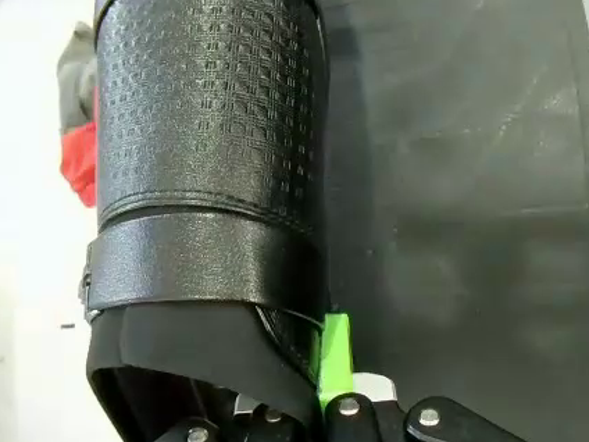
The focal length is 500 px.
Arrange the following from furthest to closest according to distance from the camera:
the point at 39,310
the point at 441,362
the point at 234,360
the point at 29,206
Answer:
the point at 29,206 → the point at 39,310 → the point at 441,362 → the point at 234,360

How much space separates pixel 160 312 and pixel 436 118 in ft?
0.485

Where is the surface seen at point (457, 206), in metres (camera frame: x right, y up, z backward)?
(0.068, 0.006, -0.204)

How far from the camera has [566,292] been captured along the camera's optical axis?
7.32 inches

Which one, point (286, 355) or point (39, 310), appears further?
point (39, 310)

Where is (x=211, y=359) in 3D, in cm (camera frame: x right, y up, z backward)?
(-1.8, -2.9, -10.3)

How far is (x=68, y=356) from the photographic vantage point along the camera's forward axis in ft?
5.510

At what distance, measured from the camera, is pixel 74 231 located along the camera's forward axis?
1.774m

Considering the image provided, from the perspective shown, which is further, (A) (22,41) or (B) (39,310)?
(A) (22,41)

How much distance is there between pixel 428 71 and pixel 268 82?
10.9cm

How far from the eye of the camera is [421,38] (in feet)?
0.671

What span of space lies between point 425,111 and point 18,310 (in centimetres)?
210.3

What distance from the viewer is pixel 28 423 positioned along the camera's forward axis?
174.7 cm

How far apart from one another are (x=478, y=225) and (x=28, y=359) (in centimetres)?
204.3

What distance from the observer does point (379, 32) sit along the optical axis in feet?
0.696

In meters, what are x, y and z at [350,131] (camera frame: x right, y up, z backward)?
(0.025, 0.040, -0.222)

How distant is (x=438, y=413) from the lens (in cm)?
9.9

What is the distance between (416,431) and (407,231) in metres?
0.127

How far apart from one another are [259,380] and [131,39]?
90 millimetres

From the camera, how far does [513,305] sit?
197 millimetres

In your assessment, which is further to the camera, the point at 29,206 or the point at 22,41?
the point at 22,41

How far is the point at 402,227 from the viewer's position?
21.5 centimetres

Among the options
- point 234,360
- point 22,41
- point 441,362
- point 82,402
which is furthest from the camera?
point 22,41
